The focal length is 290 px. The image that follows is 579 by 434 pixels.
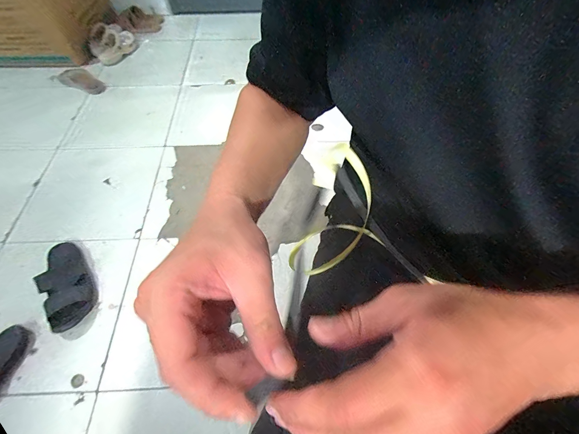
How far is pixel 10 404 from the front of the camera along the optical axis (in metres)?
0.65

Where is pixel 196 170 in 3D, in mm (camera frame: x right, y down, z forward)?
(-336, -168, 1038)

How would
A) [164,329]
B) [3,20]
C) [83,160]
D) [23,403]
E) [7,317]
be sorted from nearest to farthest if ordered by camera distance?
1. [164,329]
2. [23,403]
3. [7,317]
4. [83,160]
5. [3,20]

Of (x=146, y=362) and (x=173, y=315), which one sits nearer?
(x=173, y=315)

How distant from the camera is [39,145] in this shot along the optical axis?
1.61 m

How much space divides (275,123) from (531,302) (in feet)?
0.88

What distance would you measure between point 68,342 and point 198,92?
104.1cm

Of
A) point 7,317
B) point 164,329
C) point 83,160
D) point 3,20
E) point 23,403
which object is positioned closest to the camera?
point 164,329

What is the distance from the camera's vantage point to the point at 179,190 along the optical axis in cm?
97.7

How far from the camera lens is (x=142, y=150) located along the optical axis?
1.10 metres

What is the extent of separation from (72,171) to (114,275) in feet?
1.42

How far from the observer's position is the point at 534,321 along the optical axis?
158 millimetres

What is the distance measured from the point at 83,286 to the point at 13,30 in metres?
1.41

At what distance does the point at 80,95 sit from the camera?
140.9cm

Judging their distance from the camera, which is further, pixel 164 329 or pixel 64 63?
pixel 64 63

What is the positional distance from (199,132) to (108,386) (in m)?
0.91

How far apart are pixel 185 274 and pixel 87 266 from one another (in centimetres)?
80.9

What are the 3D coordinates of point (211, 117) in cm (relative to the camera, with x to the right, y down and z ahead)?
(-33.9, -43.0, 123.6)

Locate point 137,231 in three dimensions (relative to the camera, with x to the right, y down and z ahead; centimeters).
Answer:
(-47.3, 4.4, 89.0)

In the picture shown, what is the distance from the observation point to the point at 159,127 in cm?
120.8

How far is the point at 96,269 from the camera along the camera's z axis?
0.79 meters

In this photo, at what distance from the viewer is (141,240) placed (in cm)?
87.9
